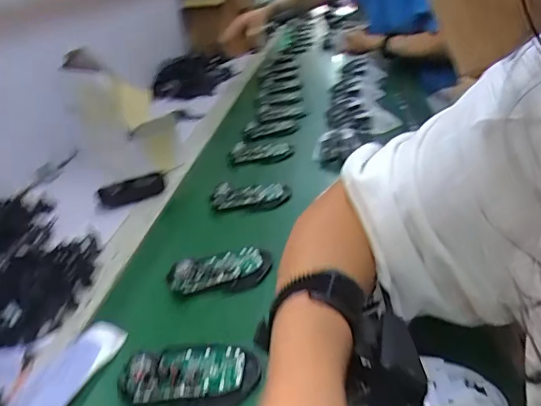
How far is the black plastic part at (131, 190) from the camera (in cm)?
75.6
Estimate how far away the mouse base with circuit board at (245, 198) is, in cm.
68.5
